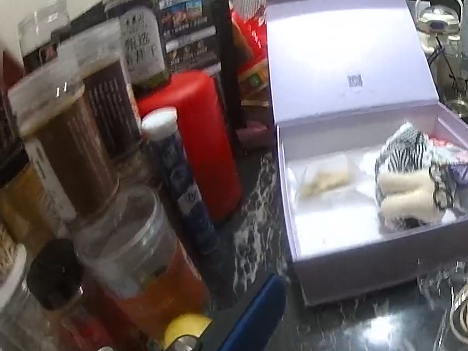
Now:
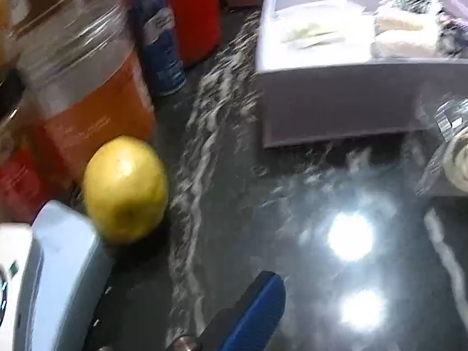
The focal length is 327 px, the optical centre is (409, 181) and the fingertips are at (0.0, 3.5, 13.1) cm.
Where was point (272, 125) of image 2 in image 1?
[307, 291]
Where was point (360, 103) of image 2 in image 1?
[376, 268]
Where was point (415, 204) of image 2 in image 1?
[432, 346]
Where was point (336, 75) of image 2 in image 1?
[352, 255]
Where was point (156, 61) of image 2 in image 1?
[193, 229]
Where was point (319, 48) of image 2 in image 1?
[333, 197]
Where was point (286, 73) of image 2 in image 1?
[312, 260]
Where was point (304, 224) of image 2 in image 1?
out of view
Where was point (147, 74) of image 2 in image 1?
[189, 245]
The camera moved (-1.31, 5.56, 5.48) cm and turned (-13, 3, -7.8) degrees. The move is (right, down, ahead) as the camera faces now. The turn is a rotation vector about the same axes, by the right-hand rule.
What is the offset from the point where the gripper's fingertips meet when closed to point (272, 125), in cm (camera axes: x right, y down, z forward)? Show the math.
In image 1: (307, 291)
Lens distortion: too large to triangulate
Depth: about 19.2 cm
Right of the camera: about -8.7 cm
Down from the camera: about -3.6 cm
Offset = (right, down, depth) - fingertips = (-8.7, -3.6, 19.2) - (0.0, 3.5, 13.1) = (-8.7, -7.1, 6.1) cm
If I closed now, would that point be between the fingertips? no
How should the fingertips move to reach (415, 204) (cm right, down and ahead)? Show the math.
In image 1: (432, 346)
Lens distortion: too large to triangulate
Depth: about 19.6 cm
Right of the camera = (x - centre x) * depth / focal length = (415 - 409) * 19.6 / 327 = 0.4 cm
Down from the camera = (y - centre y) * depth / focal length = (204 - 181) * 19.6 / 327 = 1.4 cm
Offset = (right, down, depth) - fingertips = (0.4, 1.4, 19.6) - (0.0, 3.5, 13.1) = (0.4, -2.1, 6.5) cm
If I closed now, would that point be between the fingertips? no
